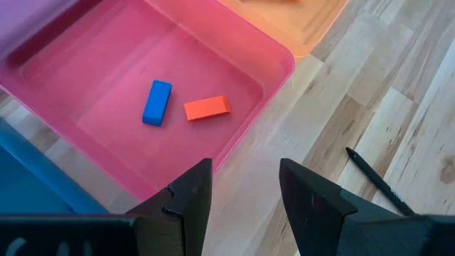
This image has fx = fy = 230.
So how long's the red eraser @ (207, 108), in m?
About 0.050 m
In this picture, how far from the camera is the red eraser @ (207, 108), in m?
About 0.255 m
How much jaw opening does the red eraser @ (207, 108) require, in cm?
About 2.0 cm
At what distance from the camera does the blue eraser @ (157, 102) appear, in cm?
About 25.1 cm
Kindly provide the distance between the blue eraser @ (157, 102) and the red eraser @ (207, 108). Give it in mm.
About 55 mm
